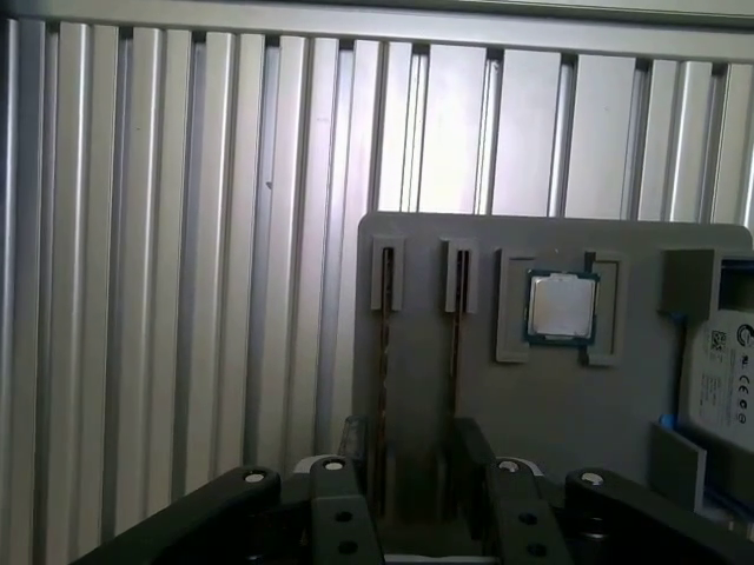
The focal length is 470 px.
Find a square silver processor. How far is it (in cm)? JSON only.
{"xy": [561, 297], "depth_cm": 23.1}
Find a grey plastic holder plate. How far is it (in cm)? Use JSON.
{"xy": [563, 409], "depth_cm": 24.6}
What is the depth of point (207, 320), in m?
0.255
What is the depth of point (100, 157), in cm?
25.2
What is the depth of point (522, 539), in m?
0.081
